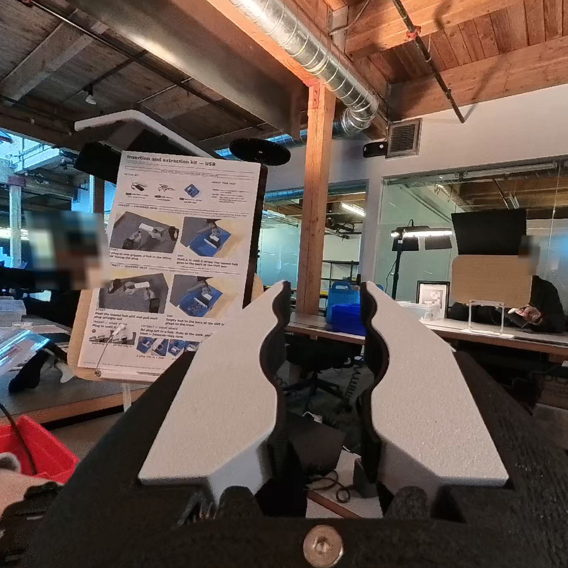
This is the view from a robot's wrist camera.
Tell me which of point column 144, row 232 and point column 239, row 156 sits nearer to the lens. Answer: For point column 144, row 232 versus point column 239, row 156, closer to the camera is point column 144, row 232.
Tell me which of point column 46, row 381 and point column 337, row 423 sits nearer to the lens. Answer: For point column 46, row 381 versus point column 337, row 423, closer to the camera is point column 46, row 381.
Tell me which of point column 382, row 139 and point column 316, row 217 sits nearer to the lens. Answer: For point column 382, row 139 versus point column 316, row 217, closer to the camera is point column 316, row 217.
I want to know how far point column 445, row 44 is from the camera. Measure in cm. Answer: The camera is separated from point column 445, row 44 by 330 cm.
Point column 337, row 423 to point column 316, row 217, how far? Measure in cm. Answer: Between point column 337, row 423 and point column 316, row 217, the distance is 189 cm.
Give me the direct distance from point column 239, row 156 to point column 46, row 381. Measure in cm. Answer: In the real scene, point column 239, row 156 and point column 46, row 381 are separated by 196 cm, point to point.
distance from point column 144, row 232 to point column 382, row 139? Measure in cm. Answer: The segment joining point column 144, row 232 and point column 382, row 139 has a length of 417 cm.
